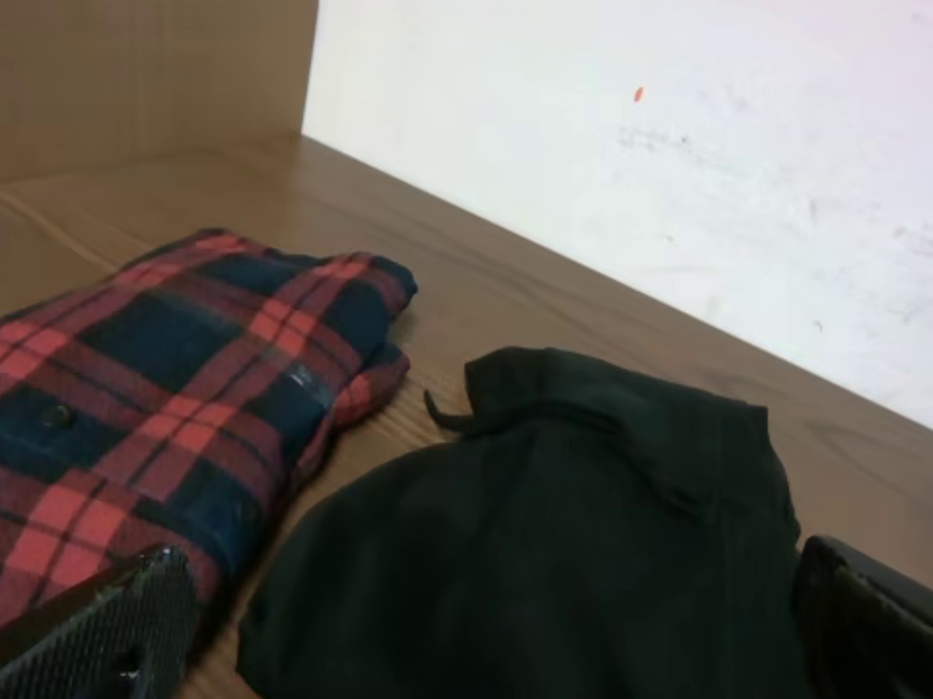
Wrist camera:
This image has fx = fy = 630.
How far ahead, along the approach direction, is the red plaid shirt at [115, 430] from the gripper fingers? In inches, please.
~5.1 inches.
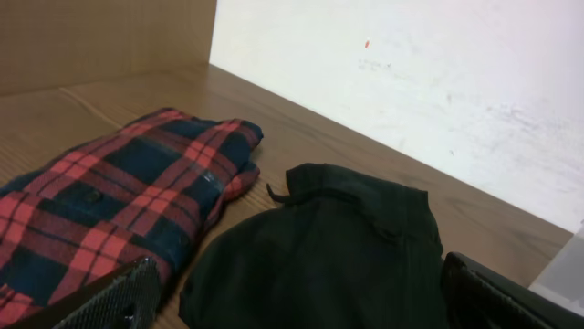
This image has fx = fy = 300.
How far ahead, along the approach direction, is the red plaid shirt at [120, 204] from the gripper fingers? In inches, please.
~5.0 inches.
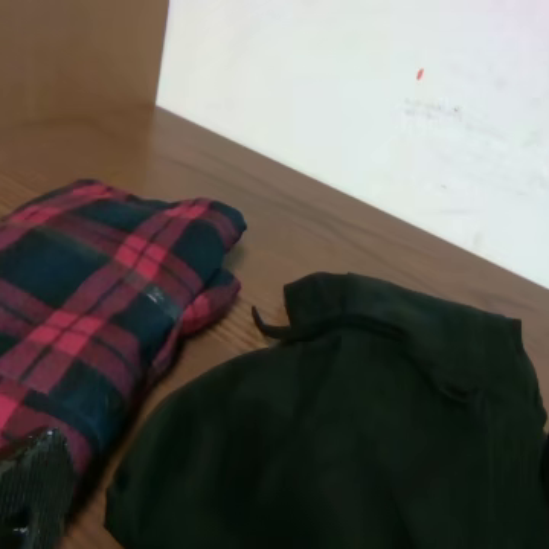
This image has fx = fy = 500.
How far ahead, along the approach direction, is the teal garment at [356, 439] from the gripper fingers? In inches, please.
~4.6 inches.
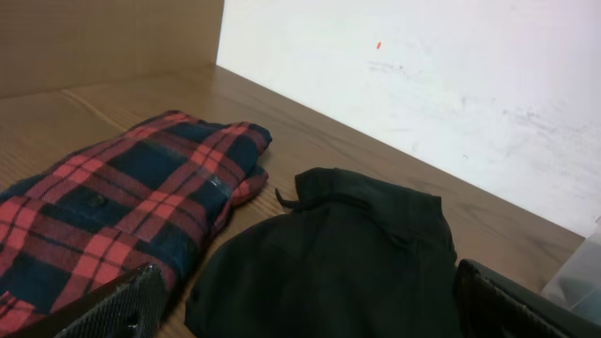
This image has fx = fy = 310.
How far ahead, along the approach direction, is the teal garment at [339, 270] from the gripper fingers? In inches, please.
~4.6 inches.
